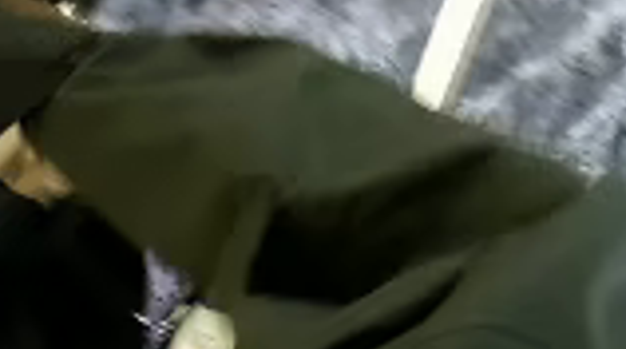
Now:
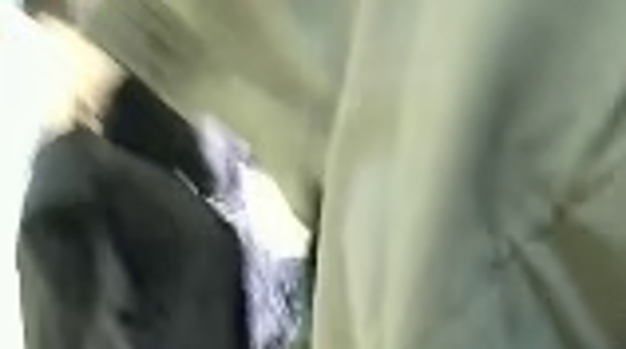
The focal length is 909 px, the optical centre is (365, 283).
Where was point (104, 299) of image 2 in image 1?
[16, 343]
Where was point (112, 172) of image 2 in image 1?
[67, 245]
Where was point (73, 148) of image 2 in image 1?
[37, 212]
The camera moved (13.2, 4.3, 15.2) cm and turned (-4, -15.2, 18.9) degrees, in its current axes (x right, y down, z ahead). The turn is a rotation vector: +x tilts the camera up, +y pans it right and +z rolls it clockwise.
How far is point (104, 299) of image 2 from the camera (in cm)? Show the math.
In image 1: (16, 343)
Lens distortion: small
With the camera's turn undone = (16, 343) rotated by (4, 15.2, -18.9) degrees = (295, 343)
Parallax in x = 295 - 104 = 191 px
Pixels from centre = 295 - 365 = -70 px
Depth = (focal length × move right - pixels from centre × move ahead) / parallax = (909 × 13.2 - (-70) × 15.2) / 191 = (11998.8 - (-1064)) / 191 = 13062.8 / 191 = 68.4 cm
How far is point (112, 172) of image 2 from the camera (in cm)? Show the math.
In image 1: (67, 245)
Lens distortion: small
With the camera's turn undone = (67, 245) rotated by (4, 15.2, -18.9) degrees = (307, 241)
Parallax in x = 307 - 112 = 195 px
Pixels from centre = 307 - 365 = -58 px
Depth = (focal length × move right - pixels from centre × move ahead) / parallax = (909 × 13.2 - (-58) × 15.2) / 195 = (11998.8 - (-881.6)) / 195 = 12880.4 / 195 = 66.1 cm
